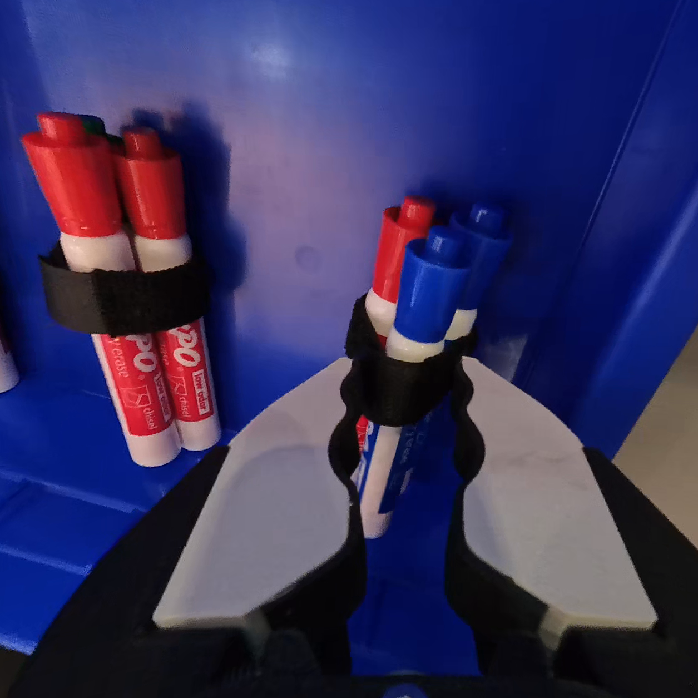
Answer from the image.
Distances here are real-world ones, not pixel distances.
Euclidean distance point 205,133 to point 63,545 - 150 mm
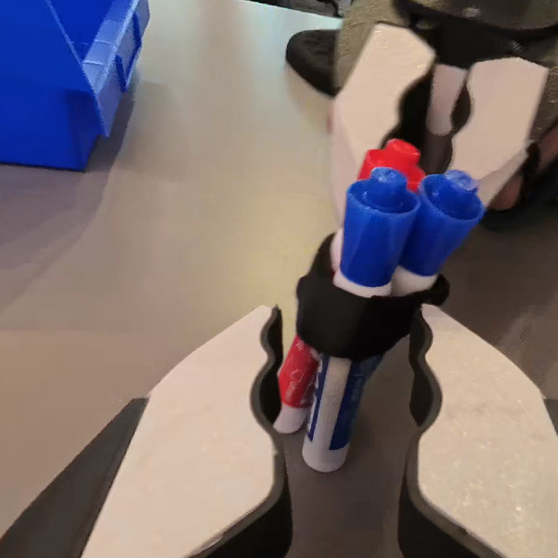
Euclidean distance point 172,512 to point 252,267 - 201 mm
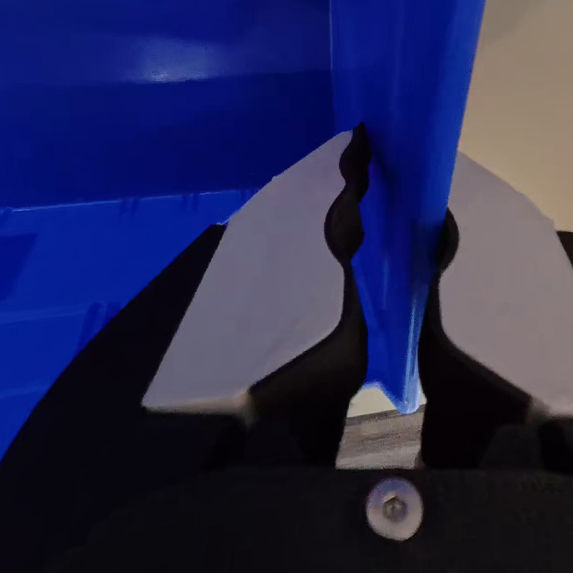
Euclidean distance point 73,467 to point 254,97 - 143 mm
